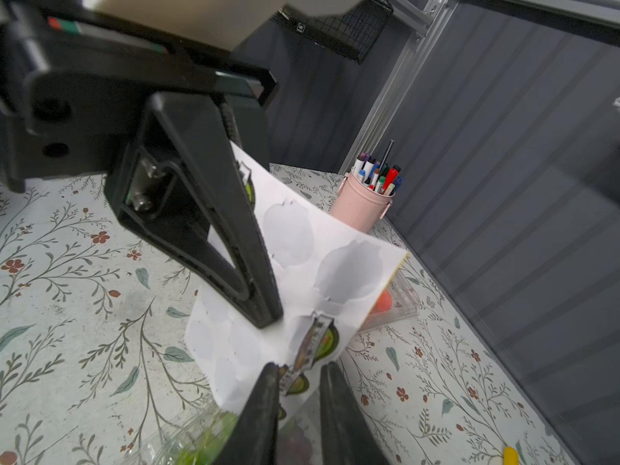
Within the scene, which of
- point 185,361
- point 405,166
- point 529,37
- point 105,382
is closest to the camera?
point 105,382

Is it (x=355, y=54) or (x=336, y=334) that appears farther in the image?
(x=355, y=54)

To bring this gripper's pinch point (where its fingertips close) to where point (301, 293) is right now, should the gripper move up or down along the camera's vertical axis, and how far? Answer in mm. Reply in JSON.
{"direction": "up", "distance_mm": 30}

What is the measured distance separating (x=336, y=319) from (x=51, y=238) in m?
0.368

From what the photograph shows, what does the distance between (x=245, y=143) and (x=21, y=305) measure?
11.85 inches

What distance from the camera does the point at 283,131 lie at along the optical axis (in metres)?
0.670

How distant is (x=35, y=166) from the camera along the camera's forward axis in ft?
0.261

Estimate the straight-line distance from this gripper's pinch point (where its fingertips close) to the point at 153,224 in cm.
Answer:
8.1

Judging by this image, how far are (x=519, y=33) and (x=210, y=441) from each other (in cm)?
73.0

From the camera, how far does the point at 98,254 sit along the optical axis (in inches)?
11.92

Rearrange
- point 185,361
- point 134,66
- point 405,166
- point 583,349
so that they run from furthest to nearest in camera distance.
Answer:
point 405,166 > point 583,349 > point 185,361 > point 134,66

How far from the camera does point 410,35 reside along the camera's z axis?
0.624 m

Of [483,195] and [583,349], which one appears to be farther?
[483,195]

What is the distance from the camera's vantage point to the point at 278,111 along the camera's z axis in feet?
2.059

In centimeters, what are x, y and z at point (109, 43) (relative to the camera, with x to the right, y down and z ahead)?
(-5.4, -4.8, 6.8)

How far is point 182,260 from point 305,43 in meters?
0.596

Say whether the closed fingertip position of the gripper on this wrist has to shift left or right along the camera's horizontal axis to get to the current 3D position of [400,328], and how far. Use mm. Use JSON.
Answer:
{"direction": "right", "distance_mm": 147}

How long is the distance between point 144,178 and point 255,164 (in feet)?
0.140

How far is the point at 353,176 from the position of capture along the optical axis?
491mm

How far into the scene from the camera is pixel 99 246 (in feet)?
1.013

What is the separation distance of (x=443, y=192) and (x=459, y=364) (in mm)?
341

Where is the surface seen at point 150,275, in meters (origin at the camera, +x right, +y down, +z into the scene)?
(-0.193, 0.048, 0.311)

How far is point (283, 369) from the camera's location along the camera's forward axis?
3.75 inches

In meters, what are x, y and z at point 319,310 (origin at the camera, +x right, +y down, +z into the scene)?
(0.003, 0.024, 0.086)

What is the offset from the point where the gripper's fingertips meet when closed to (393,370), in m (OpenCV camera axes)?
(0.116, 0.129, 0.271)

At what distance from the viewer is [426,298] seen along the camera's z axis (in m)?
0.512

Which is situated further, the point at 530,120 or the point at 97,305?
the point at 530,120
